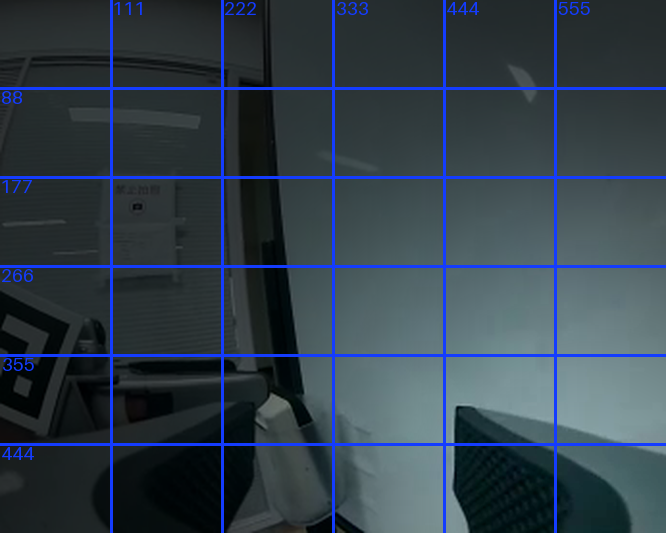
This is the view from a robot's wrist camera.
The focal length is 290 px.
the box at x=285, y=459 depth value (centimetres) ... 21
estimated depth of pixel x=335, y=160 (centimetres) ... 23
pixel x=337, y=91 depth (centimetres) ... 23
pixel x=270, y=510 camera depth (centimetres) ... 116
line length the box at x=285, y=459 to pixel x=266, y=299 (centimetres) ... 17
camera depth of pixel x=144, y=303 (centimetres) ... 109
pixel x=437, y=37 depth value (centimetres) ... 15
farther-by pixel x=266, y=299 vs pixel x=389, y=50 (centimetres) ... 15
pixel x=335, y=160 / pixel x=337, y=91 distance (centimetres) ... 6
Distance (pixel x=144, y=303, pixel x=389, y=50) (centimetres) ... 126
